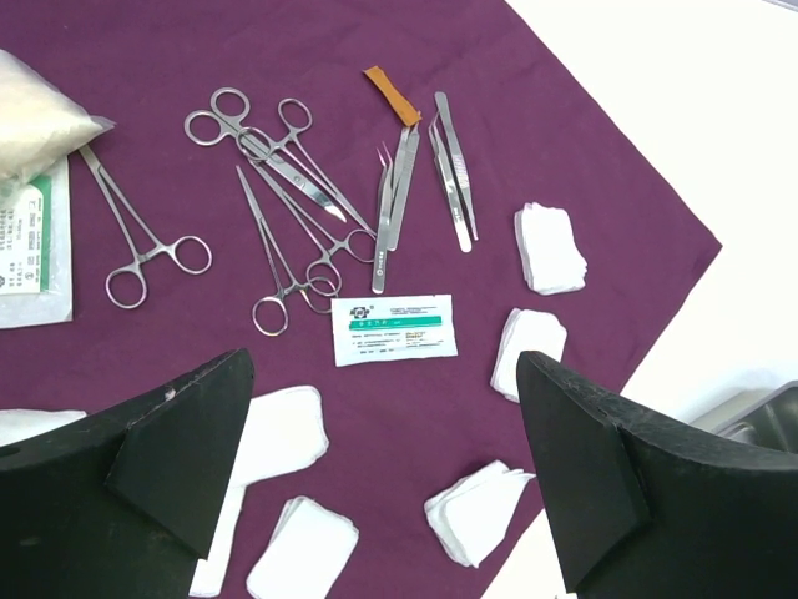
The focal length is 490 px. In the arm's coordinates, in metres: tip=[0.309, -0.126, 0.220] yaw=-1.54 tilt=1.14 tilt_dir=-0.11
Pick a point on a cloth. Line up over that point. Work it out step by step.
Cloth: at (469, 517)
Going straight down, the gripper lands at: (315, 395)
Gap right in the picture ~ 0.110 m
Gap up in the picture ~ -0.083 m
Picture right, in the arm's axes = (cos(yaw), sin(yaw)) = (cos(-1.54), sin(-1.54)) = (0.031, -1.000)
Picture up, in the arm's axes = (-sin(yaw), cos(yaw)) = (1.000, 0.031)
Move = gap right * picture right + gap up * picture up = 0.110 * (0.031, -1.000) + (-0.083) * (1.000, 0.031) = (-0.080, -0.113) m
Target = tip + move = (0.309, -0.126) + (-0.080, -0.113) = (0.229, -0.239) m
Length of the move = sqrt((-0.080)**2 + (-0.113)**2) = 0.138 m
Already lined up (within 0.02 m)? 0.138 >= 0.02, so no
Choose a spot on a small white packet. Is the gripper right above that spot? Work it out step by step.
Small white packet: at (375, 330)
Going straight down, the gripper lands at: (315, 395)
Gap right in the picture ~ 0.044 m
Gap up in the picture ~ 0.049 m
Picture right, in the arm's axes = (cos(yaw), sin(yaw)) = (cos(-1.54), sin(-1.54)) = (0.031, -1.000)
Picture up, in the arm's axes = (-sin(yaw), cos(yaw)) = (1.000, 0.031)
Move = gap right * picture right + gap up * picture up = 0.044 * (0.031, -1.000) + 0.049 * (1.000, 0.031) = (0.050, -0.042) m
Target = tip + move = (0.309, -0.126) + (0.050, -0.042) = (0.359, -0.168) m
Length of the move = sqrt(0.050**2 + (-0.042)**2) = 0.065 m
Lined up (within 0.02 m)? 0.065 >= 0.02, so no
